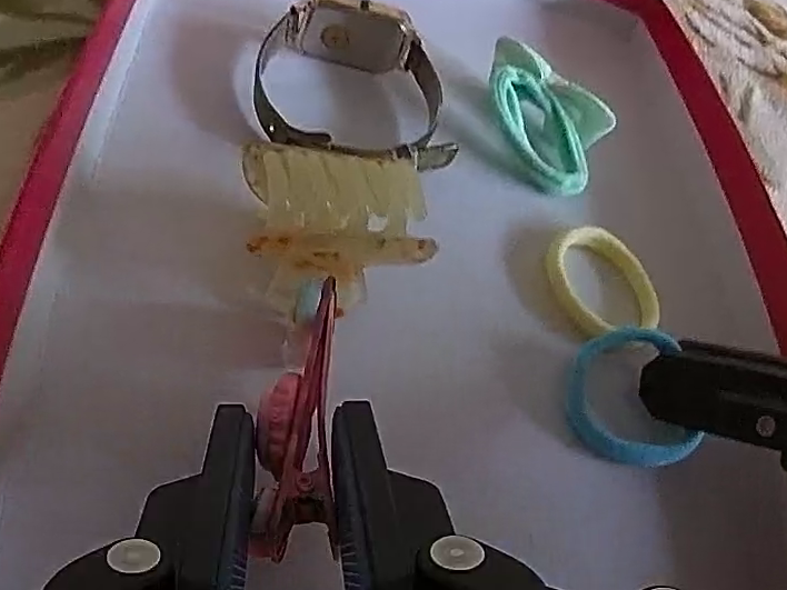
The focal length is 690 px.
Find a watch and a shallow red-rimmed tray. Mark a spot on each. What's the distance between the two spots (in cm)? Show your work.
Watch: at (339, 29), depth ≈ 20.6 cm
Shallow red-rimmed tray: at (123, 315), depth ≈ 14.9 cm
Gap in the image plane ≈ 9.8 cm
Depth gap = 20.6 - 14.9 = 5.7 cm
Distance = sqrt(gap in the image plane^2 + depth gap^2) = sqrt(9.8^2 + 5.7^2) = 11.3 cm
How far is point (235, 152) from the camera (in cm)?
18.4
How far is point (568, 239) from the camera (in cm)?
18.7
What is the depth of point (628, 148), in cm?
22.4
